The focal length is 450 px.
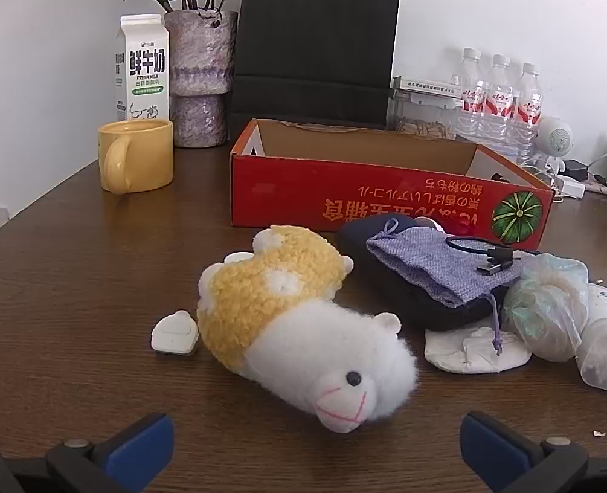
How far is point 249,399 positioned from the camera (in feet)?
0.737

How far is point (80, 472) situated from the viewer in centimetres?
7.4

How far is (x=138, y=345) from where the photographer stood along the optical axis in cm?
25.8

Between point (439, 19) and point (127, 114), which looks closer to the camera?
point (127, 114)

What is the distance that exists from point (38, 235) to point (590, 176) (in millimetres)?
1012

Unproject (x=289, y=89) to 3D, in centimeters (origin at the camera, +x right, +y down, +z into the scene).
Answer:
(-2.5, -26.0, 71.3)

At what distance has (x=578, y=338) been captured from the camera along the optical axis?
23.5 centimetres

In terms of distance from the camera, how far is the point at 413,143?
62.2 cm

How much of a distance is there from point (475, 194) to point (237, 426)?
0.322m

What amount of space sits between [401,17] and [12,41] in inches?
31.35

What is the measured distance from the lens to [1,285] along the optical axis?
31.1cm

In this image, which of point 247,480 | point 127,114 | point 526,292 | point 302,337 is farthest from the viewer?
point 127,114

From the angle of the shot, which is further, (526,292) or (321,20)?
(321,20)

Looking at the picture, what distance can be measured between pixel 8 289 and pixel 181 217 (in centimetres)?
19.5

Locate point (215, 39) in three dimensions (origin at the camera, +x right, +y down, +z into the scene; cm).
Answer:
(-14.3, -34.0, 67.3)

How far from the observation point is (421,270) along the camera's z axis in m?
0.281

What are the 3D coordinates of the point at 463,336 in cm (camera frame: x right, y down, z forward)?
(10.2, 5.6, 27.1)

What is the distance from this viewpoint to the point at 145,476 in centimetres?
10.5

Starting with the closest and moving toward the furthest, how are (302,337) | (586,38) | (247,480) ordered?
(247,480)
(302,337)
(586,38)

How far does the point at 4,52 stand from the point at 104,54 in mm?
256

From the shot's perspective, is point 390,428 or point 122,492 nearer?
point 122,492

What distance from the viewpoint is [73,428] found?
0.630 feet

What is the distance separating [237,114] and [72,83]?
15.08 inches
